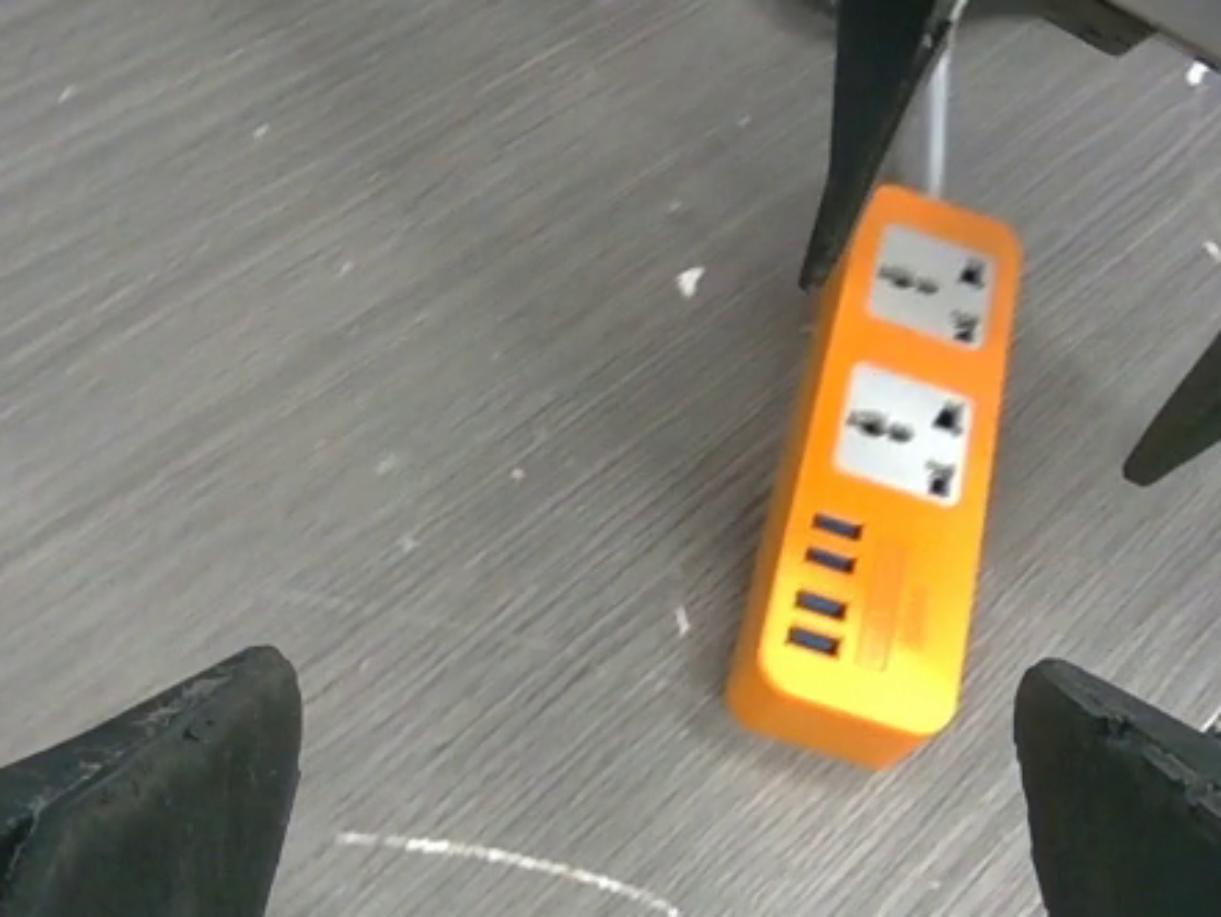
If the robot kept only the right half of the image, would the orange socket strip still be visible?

yes

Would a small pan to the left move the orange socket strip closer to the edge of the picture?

yes

